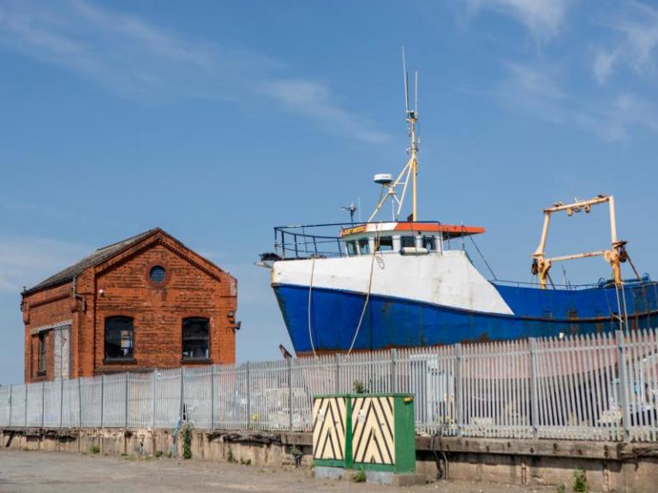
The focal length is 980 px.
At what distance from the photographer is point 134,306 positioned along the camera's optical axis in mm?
43477

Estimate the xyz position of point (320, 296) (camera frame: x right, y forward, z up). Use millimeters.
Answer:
(-270, 32408, -1660)

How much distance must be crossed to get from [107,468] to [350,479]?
24.0 ft

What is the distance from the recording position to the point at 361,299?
3197 centimetres

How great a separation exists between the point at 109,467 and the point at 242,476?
4.61 metres

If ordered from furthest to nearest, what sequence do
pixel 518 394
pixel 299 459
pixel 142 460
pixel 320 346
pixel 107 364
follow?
pixel 107 364, pixel 320 346, pixel 142 460, pixel 299 459, pixel 518 394

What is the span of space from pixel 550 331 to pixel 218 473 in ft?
54.6

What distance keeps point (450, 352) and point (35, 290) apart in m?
33.5

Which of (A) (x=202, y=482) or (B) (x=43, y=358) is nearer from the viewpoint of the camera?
(A) (x=202, y=482)

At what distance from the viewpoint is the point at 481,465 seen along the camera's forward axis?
16623 millimetres

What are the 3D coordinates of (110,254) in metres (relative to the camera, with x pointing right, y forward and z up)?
(-9.74, 43.52, -0.36)

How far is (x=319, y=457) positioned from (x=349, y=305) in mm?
13753

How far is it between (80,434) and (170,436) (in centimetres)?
641

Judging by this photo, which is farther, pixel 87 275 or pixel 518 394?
pixel 87 275

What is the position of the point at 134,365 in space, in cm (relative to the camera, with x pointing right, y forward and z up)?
(-856, 4282, -525)

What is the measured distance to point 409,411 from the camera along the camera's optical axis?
16753 millimetres

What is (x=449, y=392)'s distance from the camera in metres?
17.8

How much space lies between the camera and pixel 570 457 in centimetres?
1513

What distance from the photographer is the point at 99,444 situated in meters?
29.3

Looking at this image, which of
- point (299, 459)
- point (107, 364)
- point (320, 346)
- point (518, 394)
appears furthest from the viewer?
point (107, 364)

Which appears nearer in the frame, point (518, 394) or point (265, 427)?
point (518, 394)

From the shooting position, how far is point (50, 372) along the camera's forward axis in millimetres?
44916

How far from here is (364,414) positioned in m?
17.3
